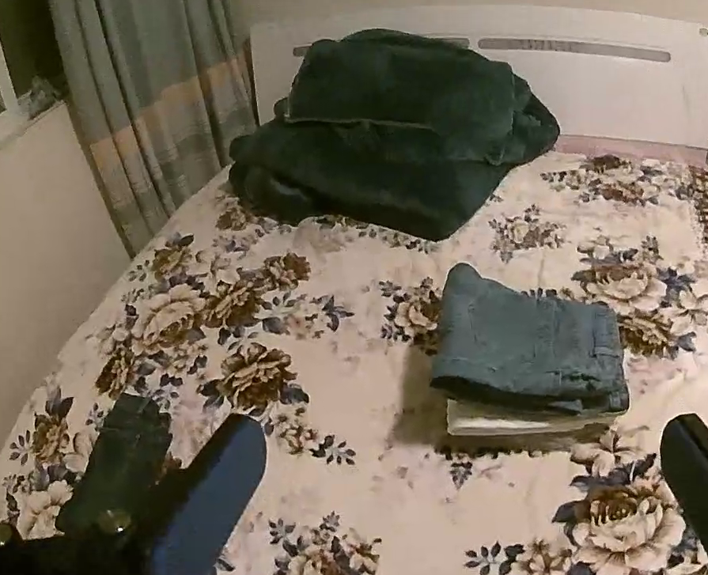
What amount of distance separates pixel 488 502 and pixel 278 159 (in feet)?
3.451

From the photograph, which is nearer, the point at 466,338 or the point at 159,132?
the point at 466,338

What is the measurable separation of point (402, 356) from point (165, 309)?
0.615 meters

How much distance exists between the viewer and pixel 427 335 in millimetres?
959

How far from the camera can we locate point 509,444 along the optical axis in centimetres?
73.3

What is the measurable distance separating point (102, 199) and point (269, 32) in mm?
979

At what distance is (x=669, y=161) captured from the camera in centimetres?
138.8

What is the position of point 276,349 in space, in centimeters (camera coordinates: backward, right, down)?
(-99.7, -16.4, 12.7)

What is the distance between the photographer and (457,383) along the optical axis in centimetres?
66.8

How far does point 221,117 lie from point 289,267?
1.042m

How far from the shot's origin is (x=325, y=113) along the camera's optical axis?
1.367m

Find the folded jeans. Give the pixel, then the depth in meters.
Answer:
[528, 344], 0.712 meters

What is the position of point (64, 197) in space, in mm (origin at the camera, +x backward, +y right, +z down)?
(-1339, -951, -272)

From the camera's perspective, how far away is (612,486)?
0.640m

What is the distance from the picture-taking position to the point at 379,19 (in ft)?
5.452

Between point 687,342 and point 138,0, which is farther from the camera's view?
point 138,0

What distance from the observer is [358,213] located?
4.274 ft

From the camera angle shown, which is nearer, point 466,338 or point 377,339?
point 466,338
